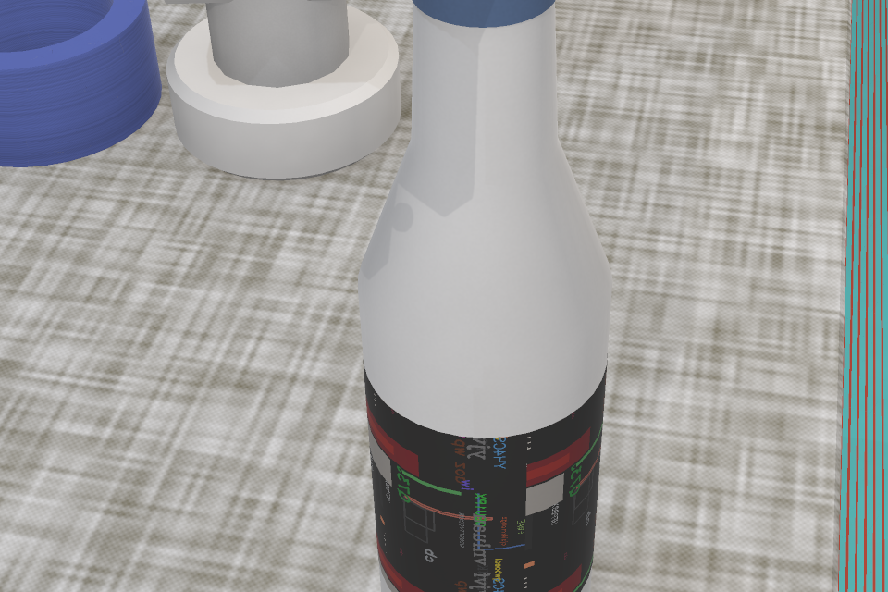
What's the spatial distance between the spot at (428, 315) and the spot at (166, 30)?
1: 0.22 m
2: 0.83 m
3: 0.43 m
3
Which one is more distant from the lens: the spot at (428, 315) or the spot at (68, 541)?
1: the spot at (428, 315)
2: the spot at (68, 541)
2
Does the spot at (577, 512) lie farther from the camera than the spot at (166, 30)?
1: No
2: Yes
1
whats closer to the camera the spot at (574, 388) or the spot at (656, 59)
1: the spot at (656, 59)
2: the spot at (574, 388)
2
